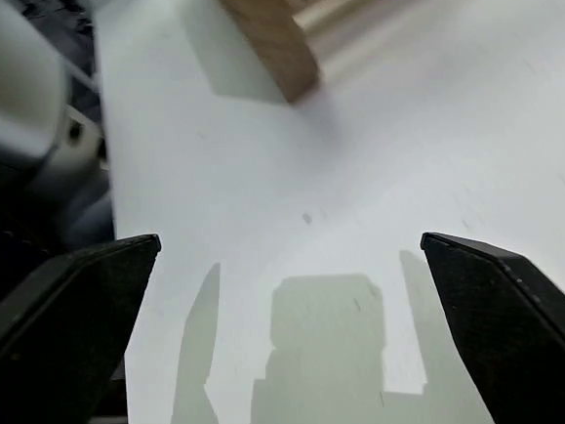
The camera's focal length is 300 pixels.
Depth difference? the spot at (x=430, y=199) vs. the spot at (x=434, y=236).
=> around 1.6 in
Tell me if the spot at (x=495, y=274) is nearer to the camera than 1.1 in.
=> nope
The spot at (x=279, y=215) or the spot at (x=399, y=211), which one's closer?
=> the spot at (x=399, y=211)
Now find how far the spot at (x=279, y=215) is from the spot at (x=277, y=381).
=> around 3.1 in
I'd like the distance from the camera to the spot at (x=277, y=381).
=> around 4.7 in
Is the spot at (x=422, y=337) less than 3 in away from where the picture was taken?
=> nope
